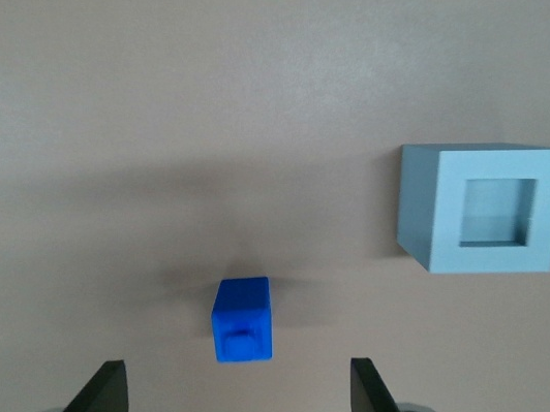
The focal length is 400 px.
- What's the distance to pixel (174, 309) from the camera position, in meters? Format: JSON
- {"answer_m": 0.384}
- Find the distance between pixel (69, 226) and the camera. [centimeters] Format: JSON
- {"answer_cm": 36.4}
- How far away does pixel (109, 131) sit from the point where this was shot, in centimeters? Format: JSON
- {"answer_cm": 34.7}
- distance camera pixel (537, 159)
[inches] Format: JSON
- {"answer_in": 11.0}
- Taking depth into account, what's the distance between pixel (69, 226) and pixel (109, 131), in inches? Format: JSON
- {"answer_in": 3.8}
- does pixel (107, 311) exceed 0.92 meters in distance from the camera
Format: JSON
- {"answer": false}
